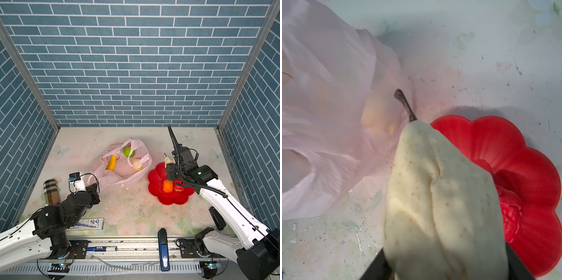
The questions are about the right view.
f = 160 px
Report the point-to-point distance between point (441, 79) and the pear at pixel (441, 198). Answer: ~32.0cm
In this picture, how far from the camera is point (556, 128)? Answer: ~25.6cm
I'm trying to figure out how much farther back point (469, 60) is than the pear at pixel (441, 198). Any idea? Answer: ~27.2cm
